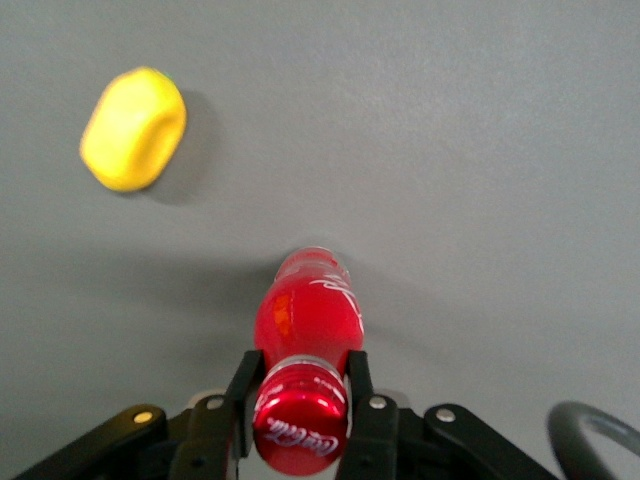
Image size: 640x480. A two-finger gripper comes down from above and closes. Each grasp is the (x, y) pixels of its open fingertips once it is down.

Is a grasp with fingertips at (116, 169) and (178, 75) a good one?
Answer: No

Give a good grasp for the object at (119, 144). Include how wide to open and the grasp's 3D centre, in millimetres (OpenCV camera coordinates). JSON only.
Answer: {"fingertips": [[95, 104], [185, 167]], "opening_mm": 71, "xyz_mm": [-124, -71, 260]}

